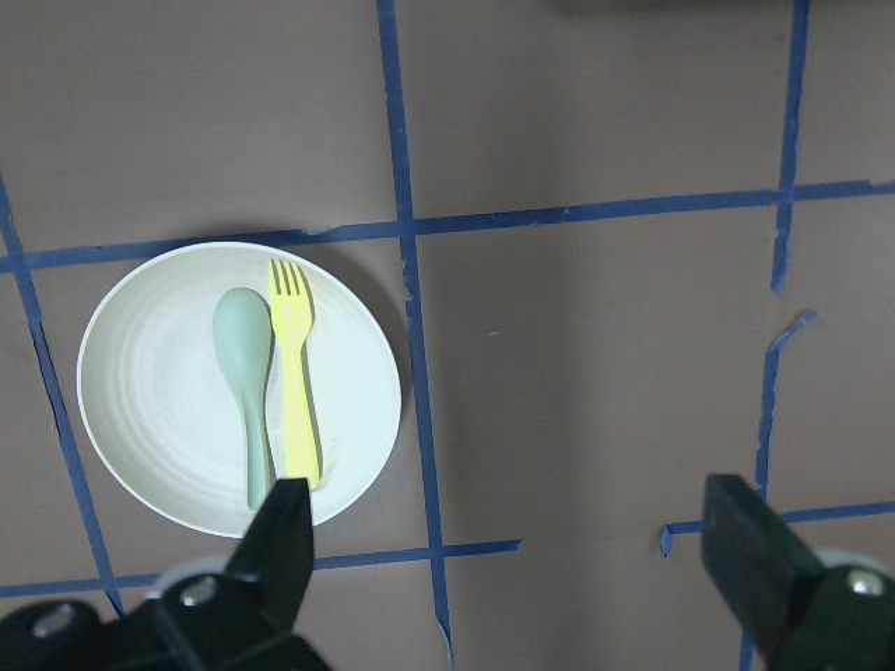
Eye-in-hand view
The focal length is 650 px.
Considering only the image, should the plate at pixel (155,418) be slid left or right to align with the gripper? Right.
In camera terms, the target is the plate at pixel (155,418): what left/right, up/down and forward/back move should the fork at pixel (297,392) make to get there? 9.9 cm to the left, 1.9 cm down and 1.5 cm forward.
